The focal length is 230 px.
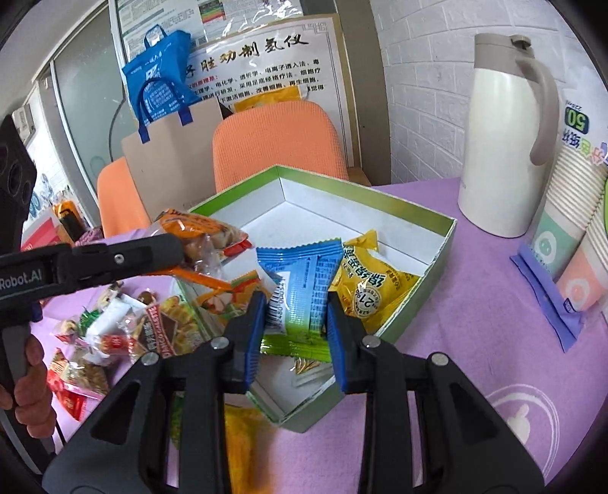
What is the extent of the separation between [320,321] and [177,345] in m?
0.153

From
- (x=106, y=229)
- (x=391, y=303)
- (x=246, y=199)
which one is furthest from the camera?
(x=106, y=229)

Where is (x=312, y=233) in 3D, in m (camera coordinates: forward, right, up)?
(0.313, 0.026, 0.008)

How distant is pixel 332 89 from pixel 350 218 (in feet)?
2.450

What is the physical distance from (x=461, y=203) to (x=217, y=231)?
319 millimetres

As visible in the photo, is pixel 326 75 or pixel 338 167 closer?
pixel 338 167

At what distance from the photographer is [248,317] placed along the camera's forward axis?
96 millimetres

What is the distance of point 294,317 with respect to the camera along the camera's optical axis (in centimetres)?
10.2

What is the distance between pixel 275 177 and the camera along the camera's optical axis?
0.363 m

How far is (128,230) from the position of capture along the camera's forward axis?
88.1 cm

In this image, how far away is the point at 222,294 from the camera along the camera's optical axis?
0.205m

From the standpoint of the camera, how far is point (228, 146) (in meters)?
0.594

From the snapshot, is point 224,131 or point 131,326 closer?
point 131,326

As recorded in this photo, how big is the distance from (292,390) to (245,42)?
100.7 centimetres

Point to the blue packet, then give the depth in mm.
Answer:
(300, 288), 107 mm

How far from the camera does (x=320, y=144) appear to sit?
580 mm

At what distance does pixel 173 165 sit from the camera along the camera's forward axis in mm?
704

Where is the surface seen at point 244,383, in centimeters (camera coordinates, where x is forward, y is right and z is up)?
(6.5, -1.6, -4.7)
